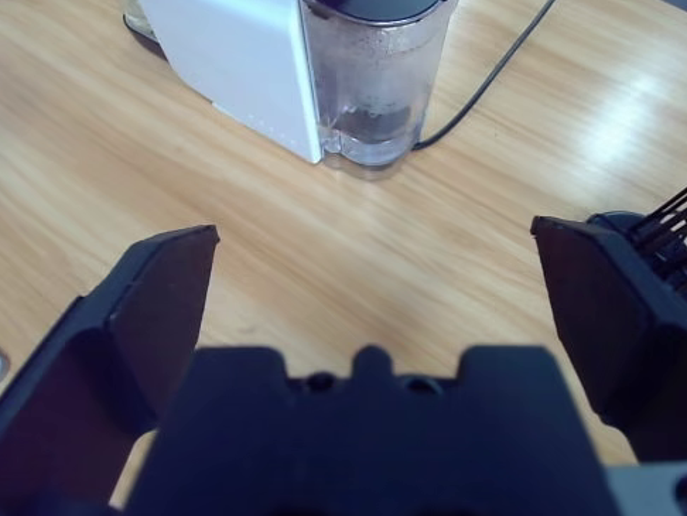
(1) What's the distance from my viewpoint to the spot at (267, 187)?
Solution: The spot at (267, 187) has a depth from the camera of 38.1 cm.
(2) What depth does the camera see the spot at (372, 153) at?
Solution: The distance from the camera to the spot at (372, 153) is 34.6 cm.
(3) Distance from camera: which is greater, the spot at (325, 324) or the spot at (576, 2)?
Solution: Of the pair the spot at (325, 324) and the spot at (576, 2), the one farther out is the spot at (576, 2).
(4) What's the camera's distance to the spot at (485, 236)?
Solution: Relative to the camera, the spot at (485, 236) sits at a depth of 35.7 cm.
